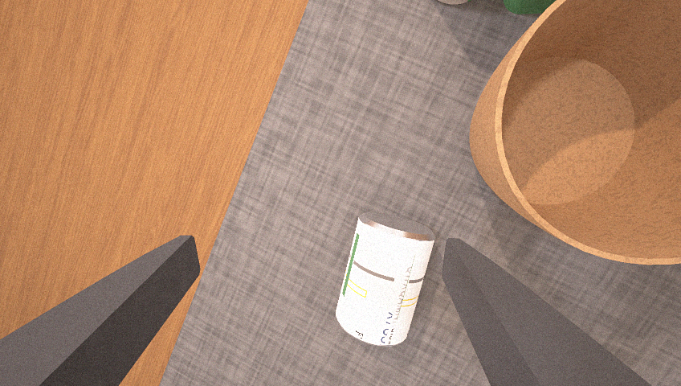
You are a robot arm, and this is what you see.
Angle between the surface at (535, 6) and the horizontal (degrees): 90°
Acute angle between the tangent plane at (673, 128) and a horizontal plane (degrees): 81°
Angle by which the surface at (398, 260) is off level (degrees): 12°
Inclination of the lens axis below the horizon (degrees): 78°
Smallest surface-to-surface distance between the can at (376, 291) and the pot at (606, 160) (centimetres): 6 centimeters
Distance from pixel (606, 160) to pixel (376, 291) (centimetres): 25 centimeters
